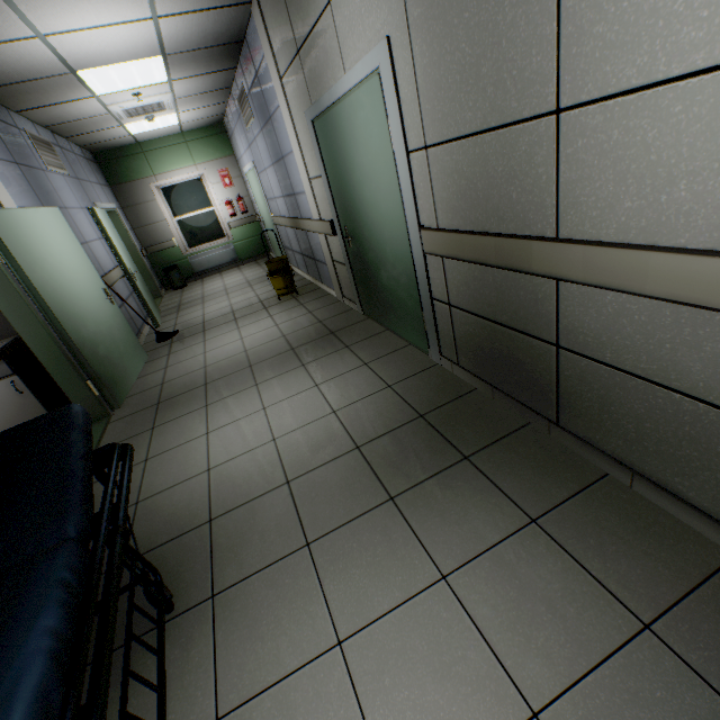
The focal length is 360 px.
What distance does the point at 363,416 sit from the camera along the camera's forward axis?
2695 millimetres

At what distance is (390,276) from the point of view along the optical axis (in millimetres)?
3281

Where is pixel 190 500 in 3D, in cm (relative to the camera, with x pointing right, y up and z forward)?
(-112, -93, 239)

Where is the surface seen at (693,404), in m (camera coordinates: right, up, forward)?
(1.22, -0.16, 1.31)

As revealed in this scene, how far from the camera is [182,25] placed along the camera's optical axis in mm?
3732

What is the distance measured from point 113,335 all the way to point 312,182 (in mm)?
2996

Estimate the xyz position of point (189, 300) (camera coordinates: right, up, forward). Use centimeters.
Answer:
(-368, 128, 777)

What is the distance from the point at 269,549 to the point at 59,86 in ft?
19.0

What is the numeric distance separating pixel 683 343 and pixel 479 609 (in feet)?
4.09

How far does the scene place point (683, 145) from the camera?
3.44 feet

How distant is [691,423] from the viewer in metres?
1.35

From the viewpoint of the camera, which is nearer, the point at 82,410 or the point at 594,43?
the point at 594,43

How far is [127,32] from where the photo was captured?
3559 millimetres

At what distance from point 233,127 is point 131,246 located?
3.53 metres

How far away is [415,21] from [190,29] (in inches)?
137

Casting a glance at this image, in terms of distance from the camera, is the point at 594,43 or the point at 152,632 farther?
the point at 152,632

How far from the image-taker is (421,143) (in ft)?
7.04

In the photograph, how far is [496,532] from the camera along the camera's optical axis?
5.51 ft

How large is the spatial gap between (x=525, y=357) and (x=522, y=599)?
3.89 feet

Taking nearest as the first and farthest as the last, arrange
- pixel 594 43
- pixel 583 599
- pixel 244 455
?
pixel 594 43, pixel 583 599, pixel 244 455

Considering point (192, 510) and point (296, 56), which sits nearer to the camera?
point (192, 510)

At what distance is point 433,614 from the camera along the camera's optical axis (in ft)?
4.76

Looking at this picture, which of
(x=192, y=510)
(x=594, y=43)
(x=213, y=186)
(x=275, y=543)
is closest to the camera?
(x=594, y=43)
